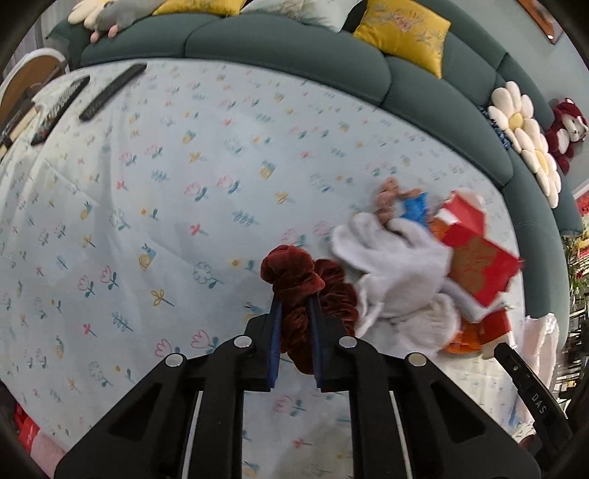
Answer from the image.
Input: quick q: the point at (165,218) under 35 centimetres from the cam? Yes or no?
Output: yes
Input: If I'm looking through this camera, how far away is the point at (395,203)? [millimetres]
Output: Its depth is about 219 millimetres.
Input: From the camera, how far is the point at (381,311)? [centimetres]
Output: Depth: 17.6 centimetres.
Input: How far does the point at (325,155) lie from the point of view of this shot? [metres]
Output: Its depth is about 0.240 metres.
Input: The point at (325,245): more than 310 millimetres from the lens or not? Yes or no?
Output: no
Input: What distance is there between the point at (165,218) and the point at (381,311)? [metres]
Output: I'd say 0.201 metres.
